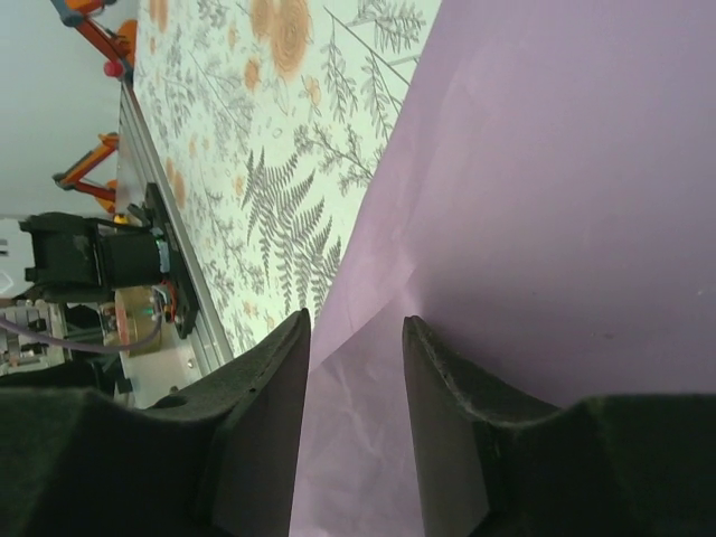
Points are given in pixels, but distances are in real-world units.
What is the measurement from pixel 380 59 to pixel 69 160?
0.704m

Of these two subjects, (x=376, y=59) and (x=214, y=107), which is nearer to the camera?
(x=376, y=59)

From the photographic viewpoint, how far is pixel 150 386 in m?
0.713

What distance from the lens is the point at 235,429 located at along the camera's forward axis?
0.062 m

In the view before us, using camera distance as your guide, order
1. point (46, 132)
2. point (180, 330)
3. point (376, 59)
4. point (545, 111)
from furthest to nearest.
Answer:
point (46, 132)
point (180, 330)
point (376, 59)
point (545, 111)

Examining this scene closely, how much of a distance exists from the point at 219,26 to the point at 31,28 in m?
0.393

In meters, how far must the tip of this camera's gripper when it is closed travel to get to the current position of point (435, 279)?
0.041

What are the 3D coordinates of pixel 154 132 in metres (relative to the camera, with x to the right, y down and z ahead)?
(-0.248, -0.162, 0.527)

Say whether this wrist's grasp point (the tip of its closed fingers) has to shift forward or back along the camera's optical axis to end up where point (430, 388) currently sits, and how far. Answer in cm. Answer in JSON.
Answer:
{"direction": "back", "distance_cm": 5.8}

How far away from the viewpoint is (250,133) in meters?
0.313

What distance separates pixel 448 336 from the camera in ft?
0.554

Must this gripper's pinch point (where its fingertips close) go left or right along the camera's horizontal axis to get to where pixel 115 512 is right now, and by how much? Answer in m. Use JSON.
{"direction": "left", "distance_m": 0.020}

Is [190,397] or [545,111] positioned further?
[545,111]

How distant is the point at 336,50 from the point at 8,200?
2.420 feet

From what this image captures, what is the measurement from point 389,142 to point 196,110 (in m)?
0.276

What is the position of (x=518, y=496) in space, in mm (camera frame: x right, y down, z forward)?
(18, 27, 51)

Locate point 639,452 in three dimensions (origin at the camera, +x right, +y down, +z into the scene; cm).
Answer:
(2.0, 1.3, 3.1)

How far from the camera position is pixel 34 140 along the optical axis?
654mm

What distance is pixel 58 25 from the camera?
56.2cm

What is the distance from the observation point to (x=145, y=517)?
44mm

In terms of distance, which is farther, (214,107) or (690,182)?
(214,107)

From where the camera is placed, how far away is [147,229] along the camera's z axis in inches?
20.03

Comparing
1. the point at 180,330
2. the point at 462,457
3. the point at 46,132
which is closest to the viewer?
the point at 462,457

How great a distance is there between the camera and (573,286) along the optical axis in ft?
0.430

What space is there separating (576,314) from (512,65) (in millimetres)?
82

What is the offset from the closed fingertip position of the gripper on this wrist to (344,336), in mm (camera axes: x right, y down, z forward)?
(-6, 15, 65)

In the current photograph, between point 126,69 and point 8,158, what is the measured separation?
0.741 feet
